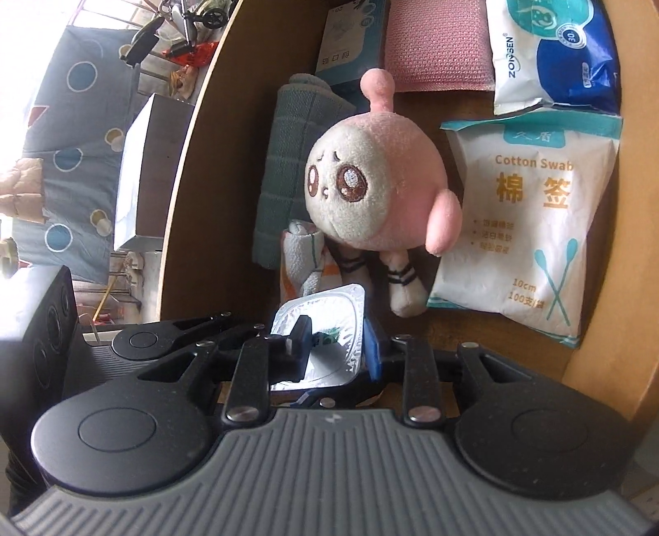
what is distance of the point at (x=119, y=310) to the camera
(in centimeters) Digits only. 190.2
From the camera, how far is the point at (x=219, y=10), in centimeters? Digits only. 143.2
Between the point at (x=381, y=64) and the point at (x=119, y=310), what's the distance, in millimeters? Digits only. 2440
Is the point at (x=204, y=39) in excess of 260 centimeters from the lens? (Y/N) N.
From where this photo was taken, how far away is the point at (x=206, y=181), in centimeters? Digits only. 21.3
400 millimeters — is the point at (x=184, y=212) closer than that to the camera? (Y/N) Y.
